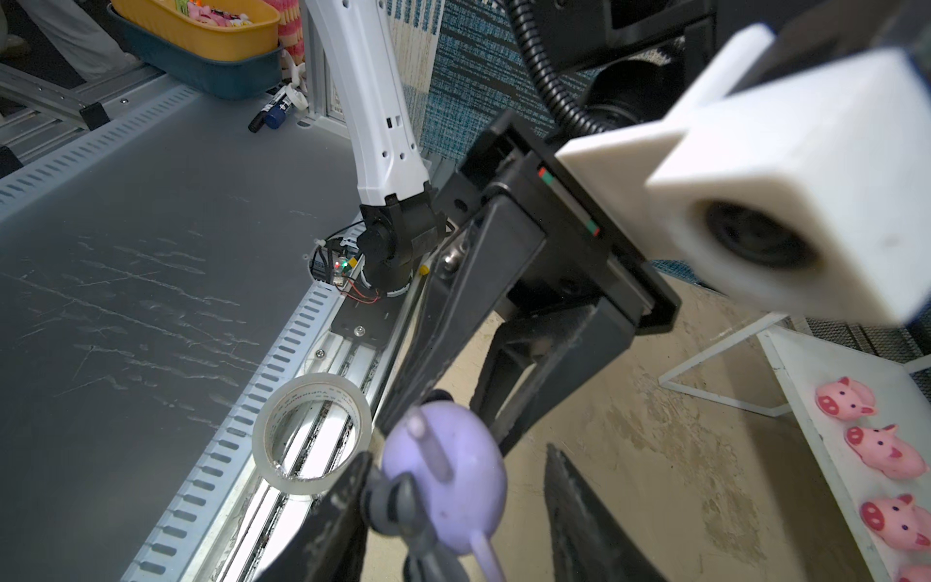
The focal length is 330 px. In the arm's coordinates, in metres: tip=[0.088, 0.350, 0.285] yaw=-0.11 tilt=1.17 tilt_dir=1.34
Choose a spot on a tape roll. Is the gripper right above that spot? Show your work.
Tape roll: pixel (297, 483)
Spot straight below the gripper: (457, 474)
Error right in the image ≈ -0.070 m
Error up in the image ≈ 0.033 m, ignoring height (the point only appears below the landing spot because of the viewpoint)
Image right, in the arm's axes = (cos(yaw), sin(yaw)) = (cos(-0.11), sin(-0.11)) = (0.994, -0.110)
Image up, in the arm's axes = (-sin(yaw), cos(yaw)) = (0.110, 0.994)
Move = error right × image right + error up × image up = -0.070 × (0.994, -0.110) + 0.033 × (0.110, 0.994) = (-0.066, 0.041) m
New position = tip + move = (0.088, 0.350) + (-0.066, 0.041) = (0.022, 0.391) m
Length of the move = √((-0.066)² + 0.041²) = 0.078 m
Lined up (within 0.02 m)? 0.078 ≥ 0.02, so no
